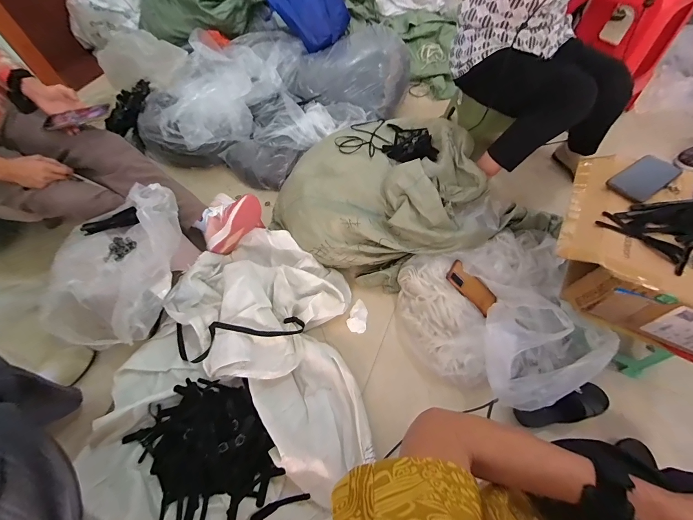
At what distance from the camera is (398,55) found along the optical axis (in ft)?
4.165

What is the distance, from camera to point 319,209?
2.808 ft

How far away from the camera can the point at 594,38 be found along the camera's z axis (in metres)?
1.194

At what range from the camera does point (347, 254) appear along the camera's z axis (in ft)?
2.733

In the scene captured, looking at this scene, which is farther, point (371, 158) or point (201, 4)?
point (201, 4)

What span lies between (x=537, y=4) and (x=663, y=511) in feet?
3.537

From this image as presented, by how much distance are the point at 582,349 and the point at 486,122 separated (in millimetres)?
872

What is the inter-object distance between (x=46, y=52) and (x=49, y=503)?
1.966 meters

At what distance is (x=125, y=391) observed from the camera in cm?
74.2

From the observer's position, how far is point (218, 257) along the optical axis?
946 millimetres

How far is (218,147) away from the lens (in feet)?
3.676

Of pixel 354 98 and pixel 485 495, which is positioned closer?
pixel 485 495

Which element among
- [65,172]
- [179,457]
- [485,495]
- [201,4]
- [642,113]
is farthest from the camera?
[201,4]

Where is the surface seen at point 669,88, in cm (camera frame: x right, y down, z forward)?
(123.2, -65.5, 116.0)

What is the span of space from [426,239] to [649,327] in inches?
18.70

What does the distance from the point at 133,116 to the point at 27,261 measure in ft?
2.044

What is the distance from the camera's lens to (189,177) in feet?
3.887

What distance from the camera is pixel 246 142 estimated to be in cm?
111.3

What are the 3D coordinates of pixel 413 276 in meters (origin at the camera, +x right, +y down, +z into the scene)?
(0.183, 0.045, 0.835)

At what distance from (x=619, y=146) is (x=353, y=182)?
1316mm

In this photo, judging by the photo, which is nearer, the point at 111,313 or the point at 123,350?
the point at 111,313

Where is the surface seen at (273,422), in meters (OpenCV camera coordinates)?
(-0.160, 0.355, 0.663)

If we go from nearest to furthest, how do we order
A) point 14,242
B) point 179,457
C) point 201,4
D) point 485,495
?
point 485,495, point 179,457, point 14,242, point 201,4
